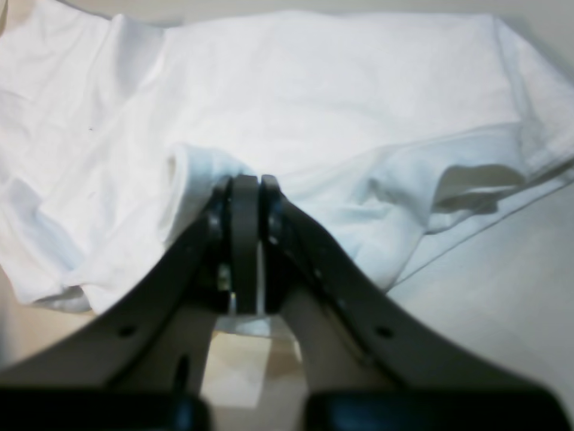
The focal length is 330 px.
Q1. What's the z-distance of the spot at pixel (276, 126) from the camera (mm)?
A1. Around 254 mm.

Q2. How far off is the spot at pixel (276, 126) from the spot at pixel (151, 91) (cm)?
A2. Best guess: 13.7 cm.

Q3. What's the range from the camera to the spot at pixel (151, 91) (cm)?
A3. Estimated at 30.3 cm.

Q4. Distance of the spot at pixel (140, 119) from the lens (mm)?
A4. About 298 mm from the camera.

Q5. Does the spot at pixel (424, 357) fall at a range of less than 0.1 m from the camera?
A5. yes

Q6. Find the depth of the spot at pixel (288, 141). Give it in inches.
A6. Estimated at 9.8 in.

